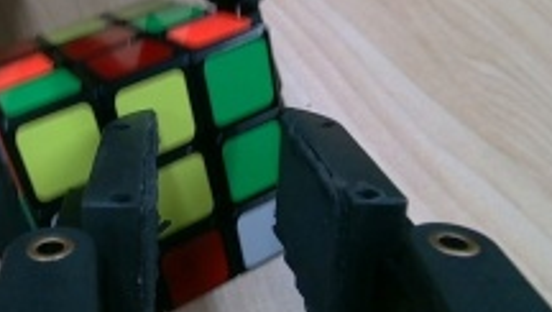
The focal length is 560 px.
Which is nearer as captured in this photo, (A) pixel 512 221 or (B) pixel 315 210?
(B) pixel 315 210

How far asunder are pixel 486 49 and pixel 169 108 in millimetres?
181

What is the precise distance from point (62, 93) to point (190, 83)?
0.083ft

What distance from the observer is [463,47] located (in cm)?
24.8

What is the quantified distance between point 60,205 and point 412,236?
0.063 metres

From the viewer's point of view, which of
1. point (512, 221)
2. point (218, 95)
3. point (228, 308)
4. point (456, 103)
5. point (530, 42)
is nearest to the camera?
point (218, 95)

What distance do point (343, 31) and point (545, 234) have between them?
10.2cm

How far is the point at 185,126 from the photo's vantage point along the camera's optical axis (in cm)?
11.3

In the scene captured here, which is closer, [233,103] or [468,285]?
[468,285]

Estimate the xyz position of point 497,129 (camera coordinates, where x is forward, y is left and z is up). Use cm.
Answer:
(22.7, -8.1, 1.1)

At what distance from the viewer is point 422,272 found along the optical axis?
6.8 centimetres

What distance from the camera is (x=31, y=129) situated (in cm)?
9.7

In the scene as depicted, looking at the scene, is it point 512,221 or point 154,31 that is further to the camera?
point 512,221

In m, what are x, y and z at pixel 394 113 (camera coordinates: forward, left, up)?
(0.218, -0.043, 0.016)

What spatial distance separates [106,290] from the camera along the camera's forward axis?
67 mm

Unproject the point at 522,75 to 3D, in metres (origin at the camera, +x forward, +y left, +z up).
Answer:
(0.247, -0.099, 0.034)

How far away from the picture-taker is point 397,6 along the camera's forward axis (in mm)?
252

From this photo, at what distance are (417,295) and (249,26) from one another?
0.226 feet

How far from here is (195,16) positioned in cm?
12.7

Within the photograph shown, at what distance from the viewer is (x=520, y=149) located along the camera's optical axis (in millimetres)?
224

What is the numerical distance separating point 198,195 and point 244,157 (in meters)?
0.013

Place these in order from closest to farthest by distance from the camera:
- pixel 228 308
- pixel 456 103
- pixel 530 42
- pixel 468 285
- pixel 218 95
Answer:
pixel 468 285
pixel 218 95
pixel 228 308
pixel 456 103
pixel 530 42

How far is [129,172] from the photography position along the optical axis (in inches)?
2.80
